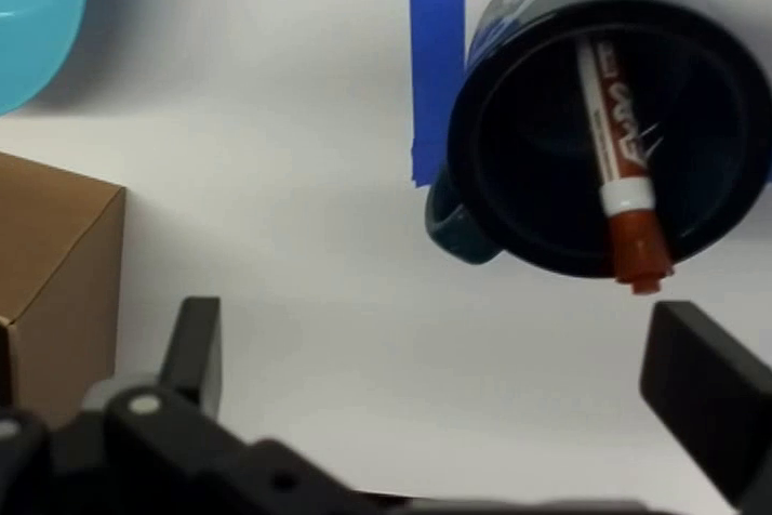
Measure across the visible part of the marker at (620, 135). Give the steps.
Physical size ≈ 9.3 cm
Edges: (604, 41), (647, 294)
Size in pixels = √((647 - 604)² + (294 - 41)²) = 257 px
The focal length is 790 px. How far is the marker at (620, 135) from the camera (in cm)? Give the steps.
Distance = focal length × physical size / size in pixels = 790 × 9.3 / 257 = 28.6 cm
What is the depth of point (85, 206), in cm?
41.7
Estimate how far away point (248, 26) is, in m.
0.371
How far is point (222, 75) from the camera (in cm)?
38.8
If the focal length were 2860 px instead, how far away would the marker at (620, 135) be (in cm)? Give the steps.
Distance = focal length × physical size / size in pixels = 2860 × 9.3 / 257 = 103.5 cm
